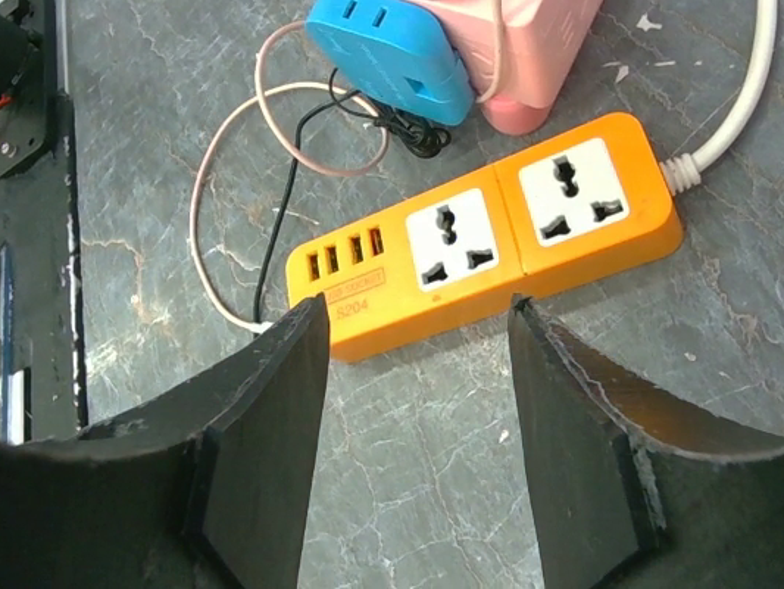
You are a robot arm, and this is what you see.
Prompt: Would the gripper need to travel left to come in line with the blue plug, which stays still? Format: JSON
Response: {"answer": true}

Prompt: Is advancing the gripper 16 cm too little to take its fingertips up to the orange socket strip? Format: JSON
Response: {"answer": false}

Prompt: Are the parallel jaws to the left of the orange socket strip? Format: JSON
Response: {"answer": true}

